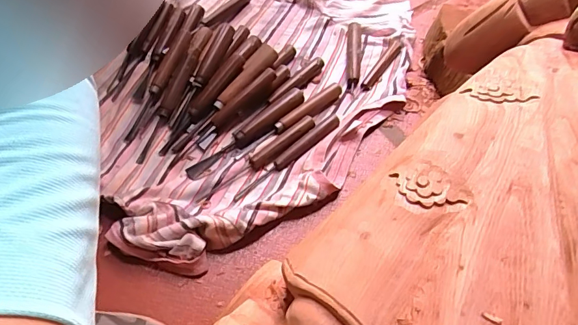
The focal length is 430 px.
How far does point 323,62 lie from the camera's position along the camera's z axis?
0.663 meters

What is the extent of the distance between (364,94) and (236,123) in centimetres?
19.6

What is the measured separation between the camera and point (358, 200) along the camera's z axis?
0.301 meters

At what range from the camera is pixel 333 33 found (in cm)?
72.4

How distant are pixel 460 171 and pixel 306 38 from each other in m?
0.474

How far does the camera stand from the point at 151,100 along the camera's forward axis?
1.953 feet

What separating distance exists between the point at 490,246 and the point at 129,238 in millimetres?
360

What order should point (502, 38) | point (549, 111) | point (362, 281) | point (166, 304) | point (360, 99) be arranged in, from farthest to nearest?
1. point (360, 99)
2. point (166, 304)
3. point (502, 38)
4. point (549, 111)
5. point (362, 281)

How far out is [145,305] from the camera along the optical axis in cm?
45.8

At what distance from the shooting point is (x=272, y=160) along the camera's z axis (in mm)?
560

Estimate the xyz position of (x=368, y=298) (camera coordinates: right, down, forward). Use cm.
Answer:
(4.4, 7.6, 24.3)

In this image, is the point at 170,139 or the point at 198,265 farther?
the point at 170,139

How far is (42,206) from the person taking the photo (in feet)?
0.538

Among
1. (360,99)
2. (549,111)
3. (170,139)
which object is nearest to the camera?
(549,111)

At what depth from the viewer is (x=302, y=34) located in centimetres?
70.7

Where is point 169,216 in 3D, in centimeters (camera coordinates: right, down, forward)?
(-13.6, 6.1, 49.4)

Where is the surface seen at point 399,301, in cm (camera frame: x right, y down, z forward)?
(6.4, 8.0, 25.0)

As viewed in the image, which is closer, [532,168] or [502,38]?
[532,168]

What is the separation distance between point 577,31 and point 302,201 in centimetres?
31.7

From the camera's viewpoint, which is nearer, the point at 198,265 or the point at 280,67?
the point at 198,265

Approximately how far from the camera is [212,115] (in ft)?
1.899

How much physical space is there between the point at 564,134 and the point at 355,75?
39.0cm

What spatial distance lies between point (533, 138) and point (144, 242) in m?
0.382
